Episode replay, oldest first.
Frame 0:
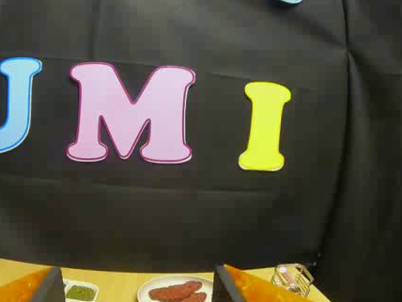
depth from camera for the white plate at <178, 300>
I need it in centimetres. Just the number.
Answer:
60.1
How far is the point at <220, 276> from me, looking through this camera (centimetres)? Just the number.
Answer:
13.7
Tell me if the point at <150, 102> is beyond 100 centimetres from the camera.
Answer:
No.
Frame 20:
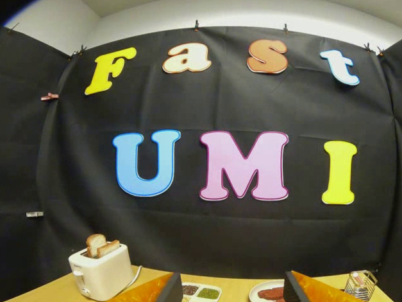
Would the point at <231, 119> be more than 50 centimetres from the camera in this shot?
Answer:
Yes.
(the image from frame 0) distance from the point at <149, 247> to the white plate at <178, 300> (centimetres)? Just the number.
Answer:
26.4
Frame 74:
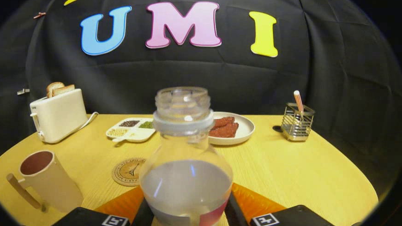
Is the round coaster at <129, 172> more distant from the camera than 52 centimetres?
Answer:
No.
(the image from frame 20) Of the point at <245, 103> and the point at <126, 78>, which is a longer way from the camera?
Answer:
point at <126, 78>
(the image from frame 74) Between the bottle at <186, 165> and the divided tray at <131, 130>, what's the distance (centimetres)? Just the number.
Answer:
38.3
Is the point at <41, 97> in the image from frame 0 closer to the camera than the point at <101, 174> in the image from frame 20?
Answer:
Yes.
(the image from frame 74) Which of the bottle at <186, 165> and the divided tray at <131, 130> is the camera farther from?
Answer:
divided tray
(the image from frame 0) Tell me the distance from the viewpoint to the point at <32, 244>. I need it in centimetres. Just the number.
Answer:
74.4
